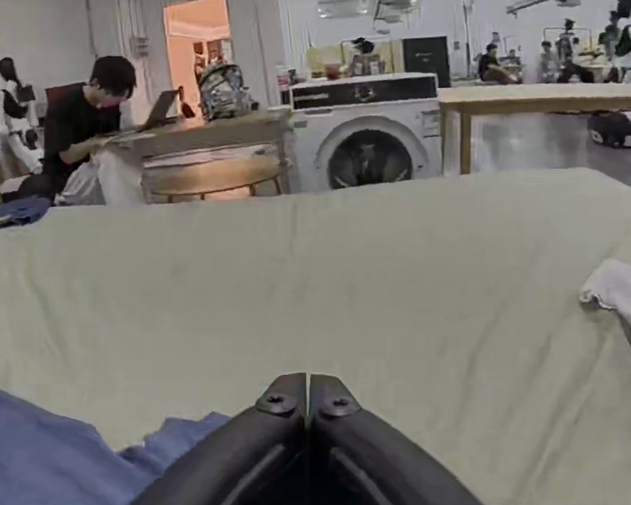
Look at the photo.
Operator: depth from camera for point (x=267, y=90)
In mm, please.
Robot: Depth: 6217mm.
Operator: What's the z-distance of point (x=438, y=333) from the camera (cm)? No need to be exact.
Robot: Maybe 51cm.
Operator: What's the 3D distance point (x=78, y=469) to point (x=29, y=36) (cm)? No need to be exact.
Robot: About 630cm, straight-line.
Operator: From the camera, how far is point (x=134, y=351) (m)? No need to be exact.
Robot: Somewhere near 0.54m.
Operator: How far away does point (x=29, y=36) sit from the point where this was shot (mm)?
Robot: 4339mm.
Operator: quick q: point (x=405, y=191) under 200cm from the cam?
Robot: Yes.
